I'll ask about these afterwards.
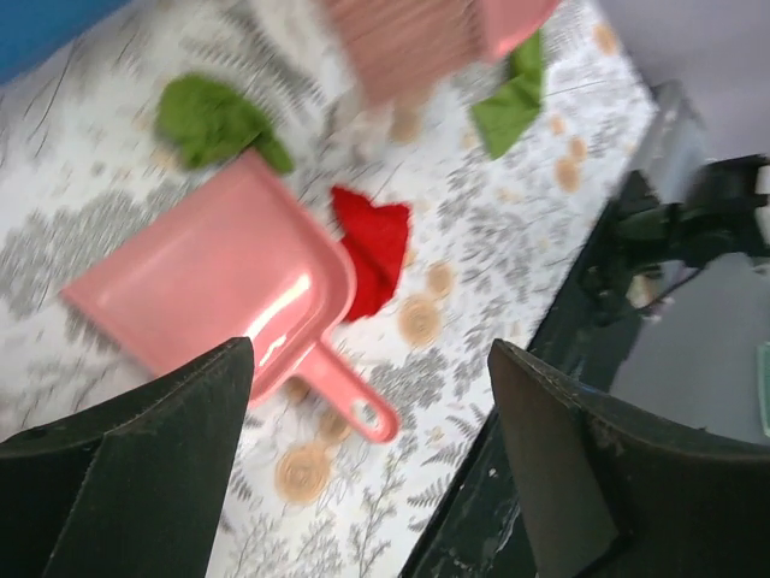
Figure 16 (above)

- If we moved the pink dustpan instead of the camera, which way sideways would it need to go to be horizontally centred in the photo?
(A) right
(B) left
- (A) right
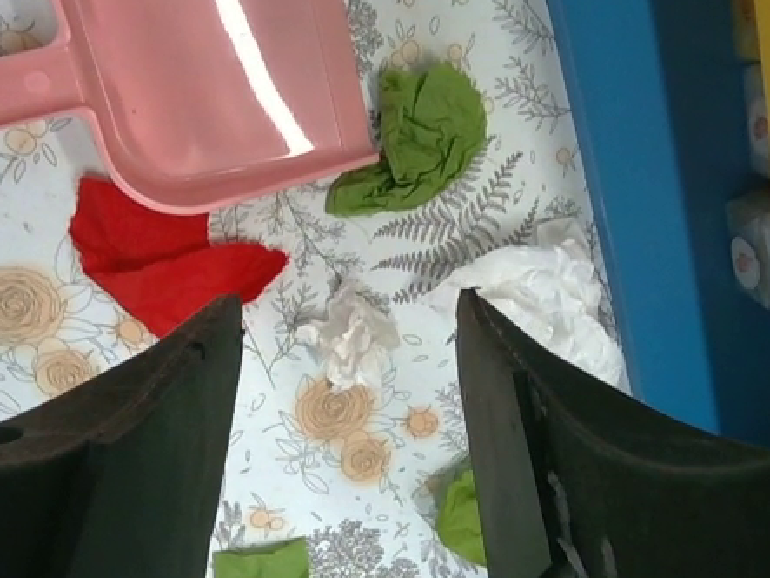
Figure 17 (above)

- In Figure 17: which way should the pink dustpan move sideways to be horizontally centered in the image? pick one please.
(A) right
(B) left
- (A) right
